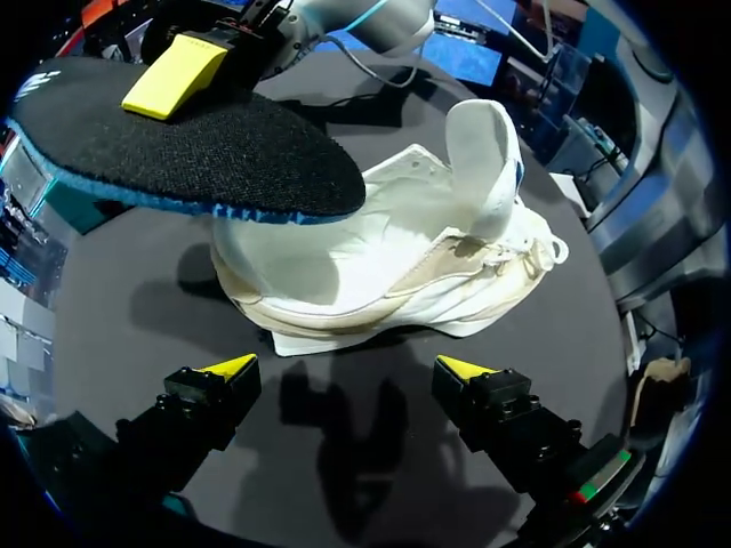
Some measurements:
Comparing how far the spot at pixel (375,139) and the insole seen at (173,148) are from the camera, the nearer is the insole seen at (173,148).
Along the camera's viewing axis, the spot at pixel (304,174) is 3 inches out.
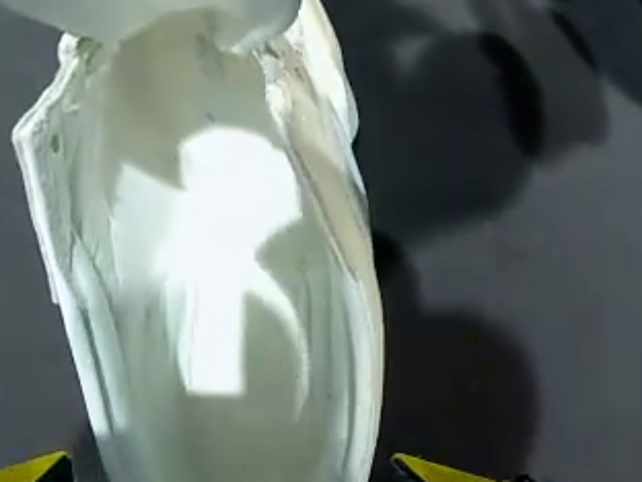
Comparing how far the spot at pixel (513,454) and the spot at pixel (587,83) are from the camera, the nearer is the spot at pixel (513,454).
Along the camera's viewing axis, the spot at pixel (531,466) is 7 inches out.
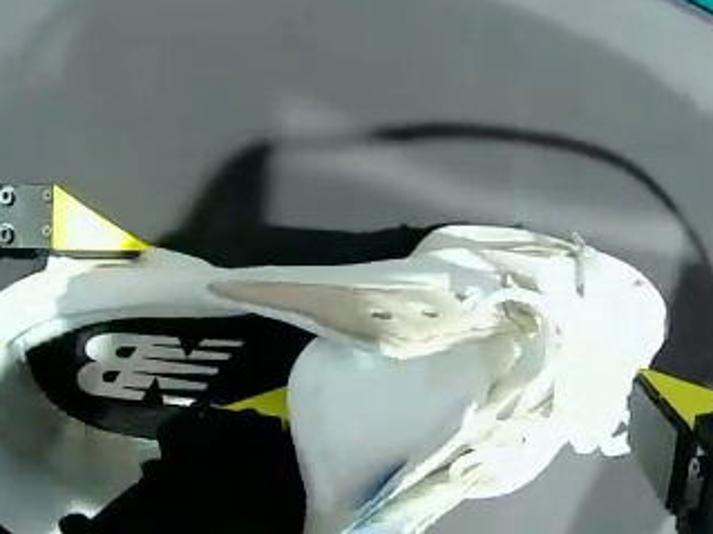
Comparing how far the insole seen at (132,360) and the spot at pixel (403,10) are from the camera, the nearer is the insole seen at (132,360).
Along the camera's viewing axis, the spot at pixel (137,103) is 7 inches out.
